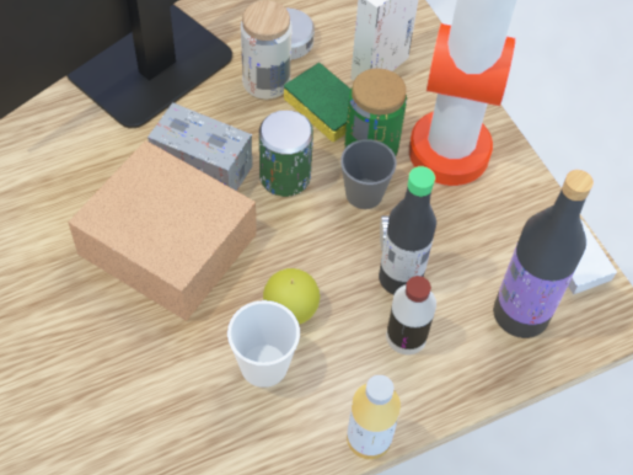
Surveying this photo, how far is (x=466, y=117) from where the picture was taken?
4.418 feet

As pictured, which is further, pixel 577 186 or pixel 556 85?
pixel 556 85

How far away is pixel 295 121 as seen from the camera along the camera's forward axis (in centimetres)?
135.4

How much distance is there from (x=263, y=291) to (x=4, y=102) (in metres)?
0.435

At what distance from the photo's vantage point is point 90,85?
1.504 m

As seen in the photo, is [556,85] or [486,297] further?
[556,85]

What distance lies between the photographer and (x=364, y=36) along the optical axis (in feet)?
4.746

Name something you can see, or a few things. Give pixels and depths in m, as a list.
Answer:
- bottle (411, 316): 1.215 m
- jar (266, 49): 1.418 m
- sponge (320, 100): 1.476 m

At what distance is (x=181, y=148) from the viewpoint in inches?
53.69

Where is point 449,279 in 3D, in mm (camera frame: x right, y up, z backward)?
(180, -57, -1357)

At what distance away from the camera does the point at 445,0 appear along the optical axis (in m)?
2.625

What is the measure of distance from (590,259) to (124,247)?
620 millimetres

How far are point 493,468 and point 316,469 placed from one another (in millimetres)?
830

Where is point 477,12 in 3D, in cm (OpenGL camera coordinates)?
(18.8, 26.2, -116.2)

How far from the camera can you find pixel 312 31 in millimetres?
1549

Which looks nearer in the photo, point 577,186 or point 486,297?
point 577,186

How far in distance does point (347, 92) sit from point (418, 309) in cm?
41.7

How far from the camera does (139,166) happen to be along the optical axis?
4.391 feet
